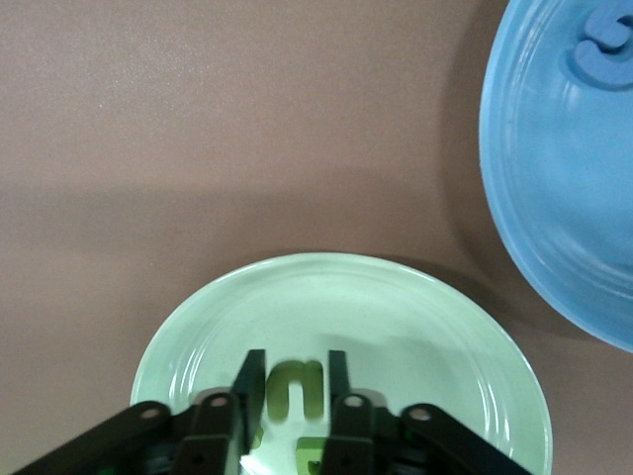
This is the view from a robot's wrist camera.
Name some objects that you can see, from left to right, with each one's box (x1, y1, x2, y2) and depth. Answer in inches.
1. green plate: [132, 253, 552, 475]; 7.3 in
2. blue plate: [480, 0, 633, 351]; 6.1 in

